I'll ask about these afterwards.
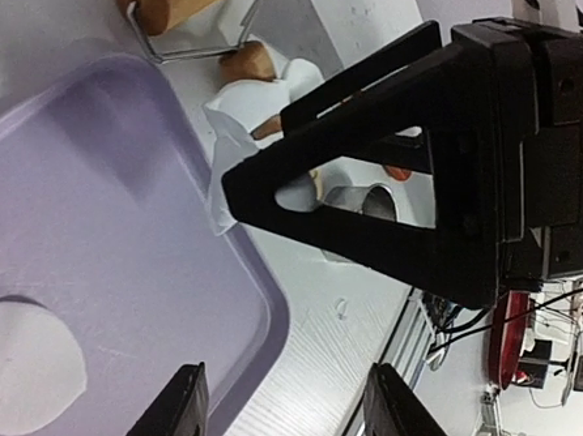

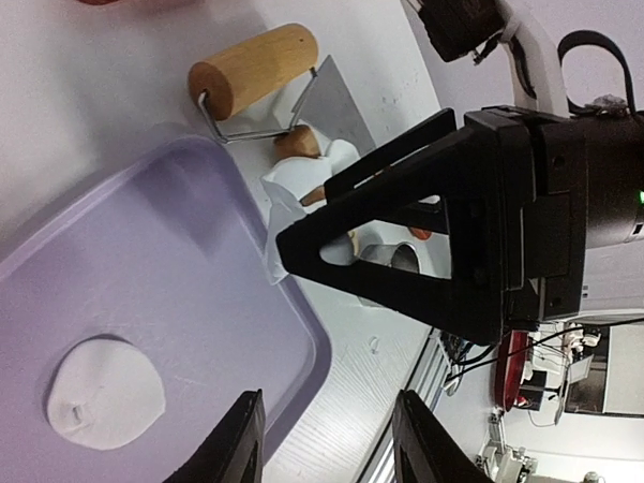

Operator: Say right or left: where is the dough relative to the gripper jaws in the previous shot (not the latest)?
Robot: Left.
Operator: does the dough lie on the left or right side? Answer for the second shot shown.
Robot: Left.
